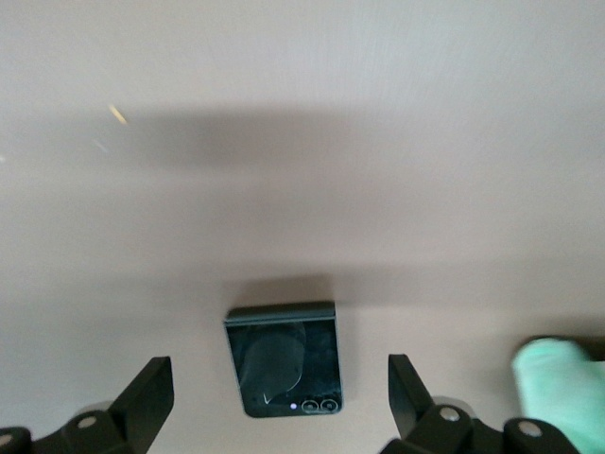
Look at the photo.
Assess if the phone at pixel (x=284, y=359) is at a larger distance from the camera than pixel (x=112, y=23). Format: JSON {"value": true}
Assess if pixel (x=522, y=211) is at a larger distance from the camera than pixel (x=354, y=357). Format: JSON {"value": false}
Assess if pixel (x=278, y=52) is at a larger distance from the camera than pixel (x=246, y=270). Format: JSON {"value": false}
Assess if the green soft toy at pixel (x=561, y=386) is at a larger distance from the camera than pixel (x=510, y=342). Format: JSON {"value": false}
Is pixel (x=119, y=281) less than 190 millimeters out from the lens? Format: JSON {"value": false}
How far is pixel (x=278, y=52) to the green soft toy at pixel (x=561, y=386) (millimetres)? Format: JSON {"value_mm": 246}
Any idea how far the phone at pixel (x=284, y=359) is from pixel (x=246, y=270) (millimetres)? Format: JSON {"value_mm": 64}
